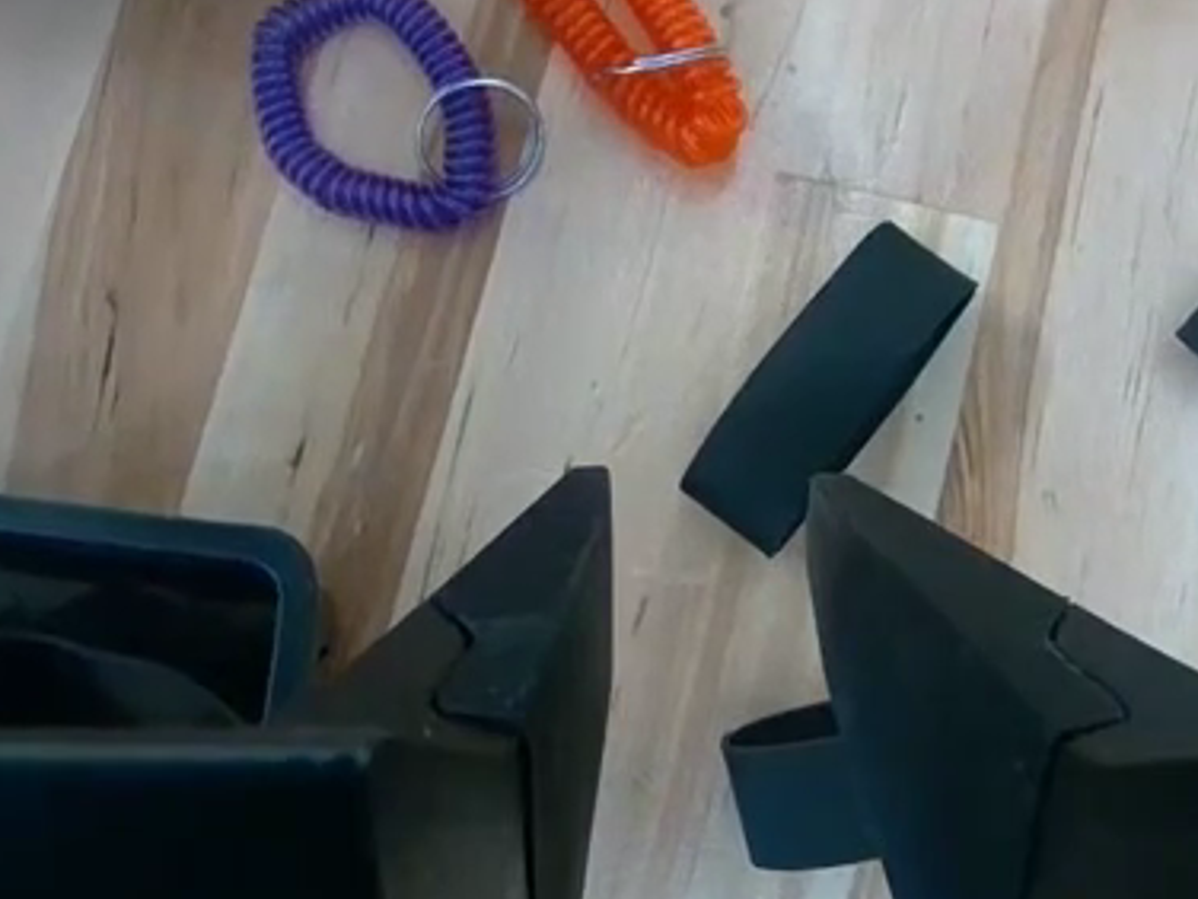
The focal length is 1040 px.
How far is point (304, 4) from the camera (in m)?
0.20
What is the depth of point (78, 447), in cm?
19.3
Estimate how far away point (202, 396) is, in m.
0.19
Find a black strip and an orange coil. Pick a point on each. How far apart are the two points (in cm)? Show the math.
Black strip: pixel (826, 387), depth ≈ 17.3 cm
Orange coil: pixel (677, 103), depth ≈ 18.0 cm
Offset across the image ≈ 5.5 cm
Depth offset = 18.0 - 17.3 = 0.7 cm
Distance = √(offset across the image² + depth offset²) = √(5.5² + 0.7²) = 5.5 cm
